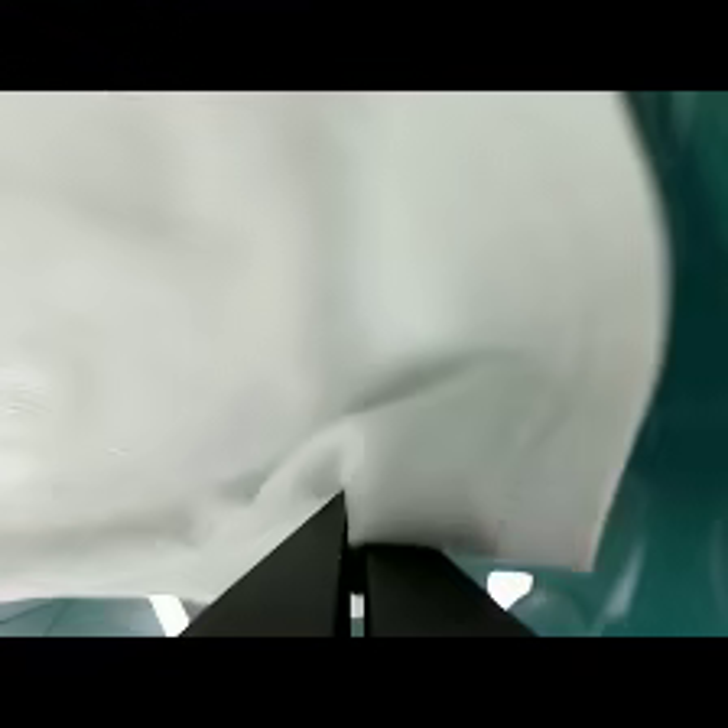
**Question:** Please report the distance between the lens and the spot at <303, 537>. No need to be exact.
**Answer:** 139 mm

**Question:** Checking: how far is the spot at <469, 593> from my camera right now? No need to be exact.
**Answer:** 115 mm

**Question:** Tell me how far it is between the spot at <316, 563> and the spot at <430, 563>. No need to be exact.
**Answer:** 19 mm

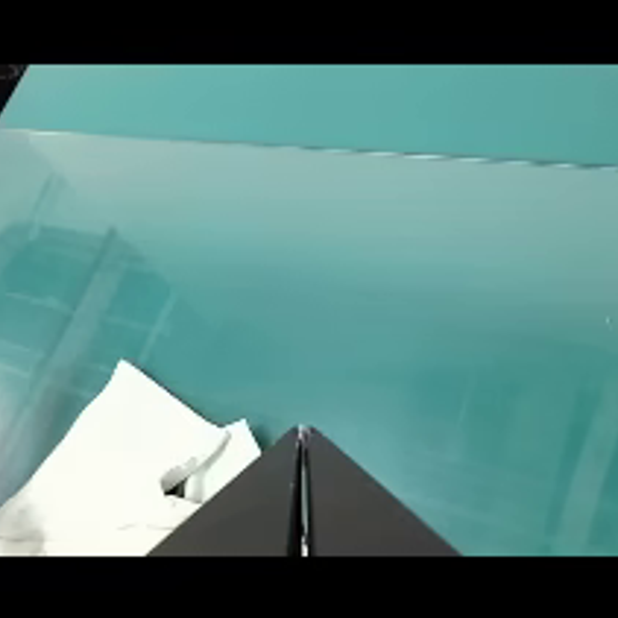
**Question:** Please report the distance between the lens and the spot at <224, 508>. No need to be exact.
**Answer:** 118 mm

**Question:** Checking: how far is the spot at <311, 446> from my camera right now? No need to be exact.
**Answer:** 153 mm

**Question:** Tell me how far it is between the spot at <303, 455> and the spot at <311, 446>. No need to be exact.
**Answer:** 7 mm

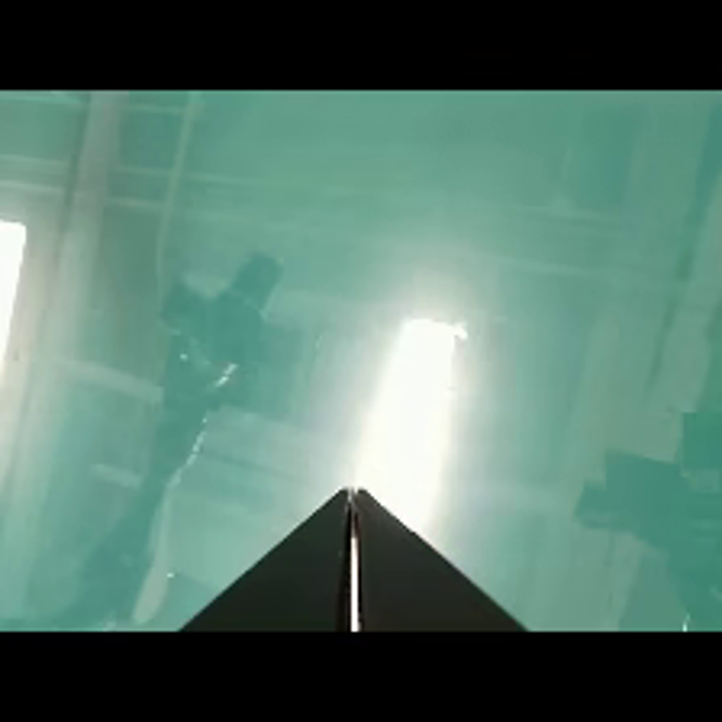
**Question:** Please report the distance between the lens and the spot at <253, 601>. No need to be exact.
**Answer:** 112 mm

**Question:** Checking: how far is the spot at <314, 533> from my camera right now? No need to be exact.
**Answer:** 140 mm

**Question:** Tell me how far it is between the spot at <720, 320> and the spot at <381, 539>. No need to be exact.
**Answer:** 284 mm

